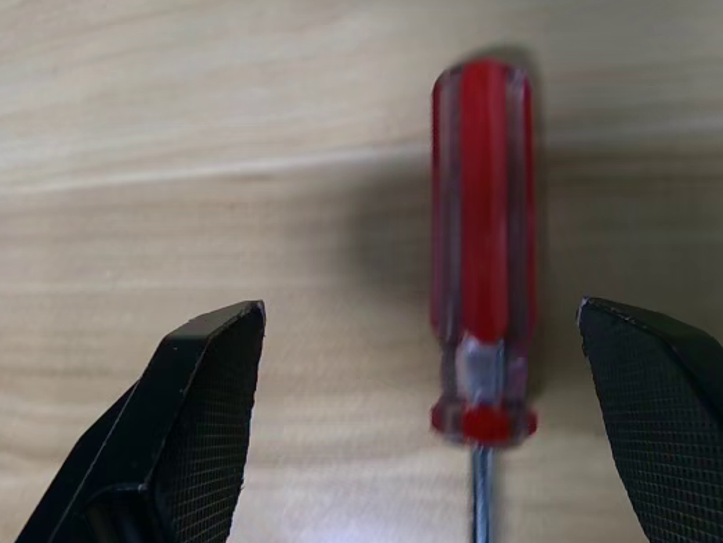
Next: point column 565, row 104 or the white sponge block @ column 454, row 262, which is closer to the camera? White sponge block not found.
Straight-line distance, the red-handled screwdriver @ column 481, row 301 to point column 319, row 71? 9.1cm.
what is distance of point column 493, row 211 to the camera 12.8cm.
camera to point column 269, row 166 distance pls 16.7cm.
